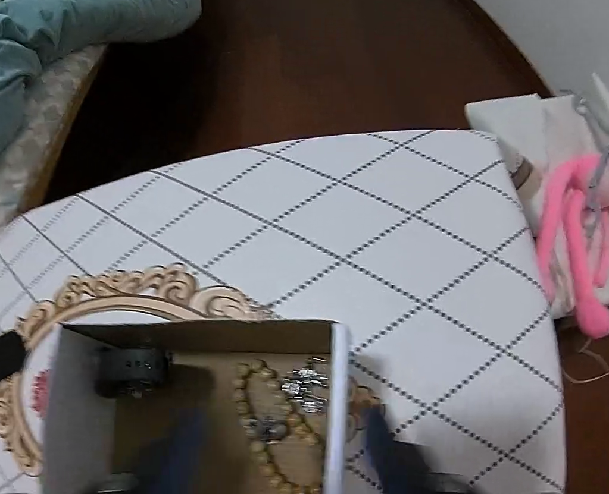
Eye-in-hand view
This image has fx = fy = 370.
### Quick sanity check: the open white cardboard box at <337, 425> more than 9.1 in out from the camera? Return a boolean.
False

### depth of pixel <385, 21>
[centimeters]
Its depth is about 112.0 cm.

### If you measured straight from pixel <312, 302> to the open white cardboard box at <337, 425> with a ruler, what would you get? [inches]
~4.3 in

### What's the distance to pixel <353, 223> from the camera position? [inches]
The camera is 10.5 in from pixel <353, 223>.

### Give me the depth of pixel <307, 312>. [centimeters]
Estimated at 24.3 cm.

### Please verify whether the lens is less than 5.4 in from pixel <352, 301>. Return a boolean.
False

